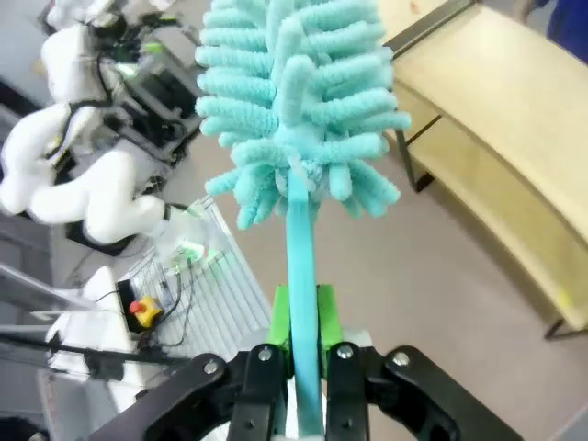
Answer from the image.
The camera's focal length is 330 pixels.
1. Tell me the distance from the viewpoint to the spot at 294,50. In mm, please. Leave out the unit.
95
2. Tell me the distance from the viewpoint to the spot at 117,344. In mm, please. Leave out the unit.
930
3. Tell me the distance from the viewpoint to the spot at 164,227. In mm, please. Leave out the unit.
894
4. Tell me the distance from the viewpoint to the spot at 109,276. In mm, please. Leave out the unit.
1056
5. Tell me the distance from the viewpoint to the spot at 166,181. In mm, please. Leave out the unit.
2456
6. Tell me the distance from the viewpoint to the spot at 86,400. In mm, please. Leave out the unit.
901
